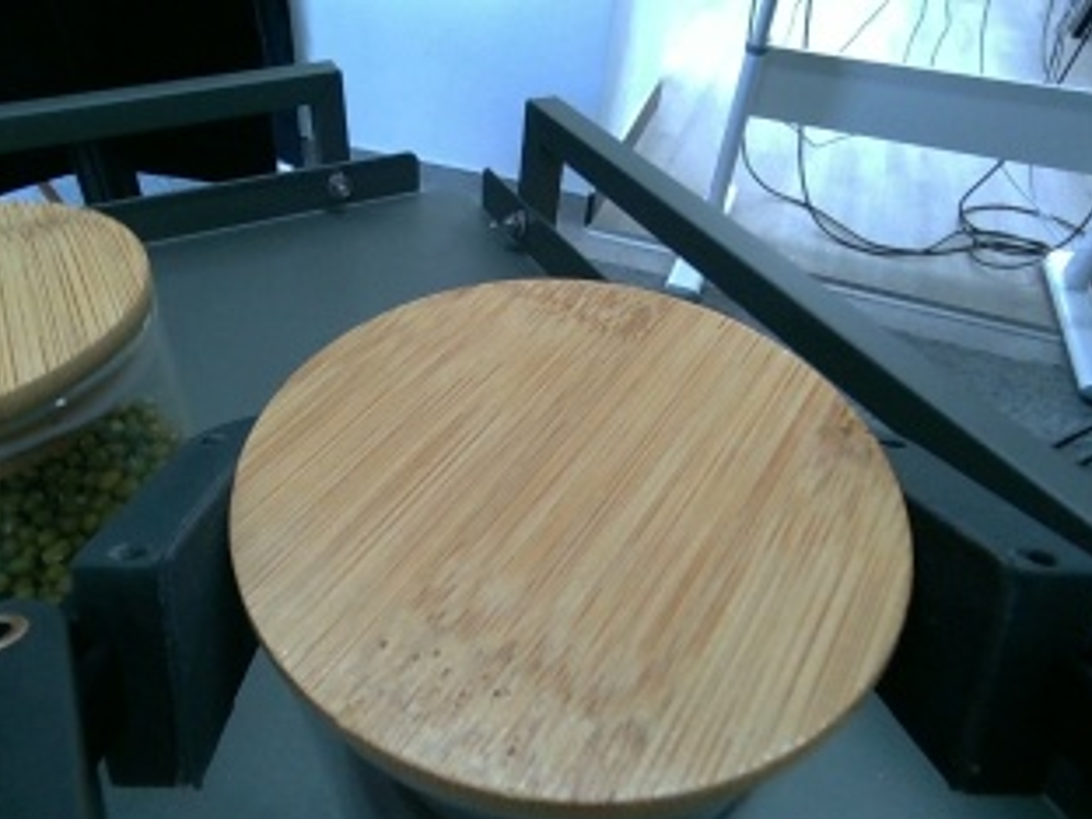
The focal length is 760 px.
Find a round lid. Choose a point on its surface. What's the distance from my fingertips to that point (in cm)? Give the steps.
Where the fingertips would meet: pixel (530, 463), depth ≈ 11.2 cm
Round lid: pixel (568, 526), depth ≈ 7.1 cm
Ahead = object depth − fingertip depth = 7.1 − 11.2 = -4.1 cm
Right of the fingertips ≈ 0.0 cm
Down from the fingertips ≈ 0.4 cm
Total distance = √(ahead² + right² + down²) = √((-4.1)² + 0.0² + 0.4²) = 4.1 cm
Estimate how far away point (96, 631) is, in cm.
6.8
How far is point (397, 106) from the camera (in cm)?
173.3
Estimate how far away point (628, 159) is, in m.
0.23
